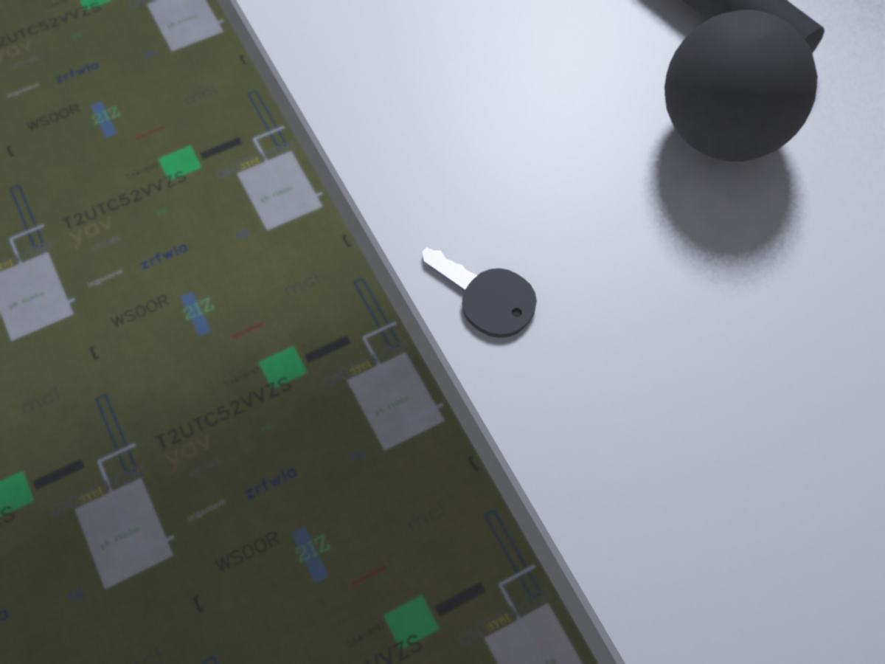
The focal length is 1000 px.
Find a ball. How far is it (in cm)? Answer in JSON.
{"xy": [740, 85], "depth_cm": 36.0}
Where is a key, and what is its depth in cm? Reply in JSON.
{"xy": [488, 296], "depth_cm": 37.4}
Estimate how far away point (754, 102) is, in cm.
36.1
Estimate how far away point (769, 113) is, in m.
0.363
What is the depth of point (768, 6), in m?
0.409
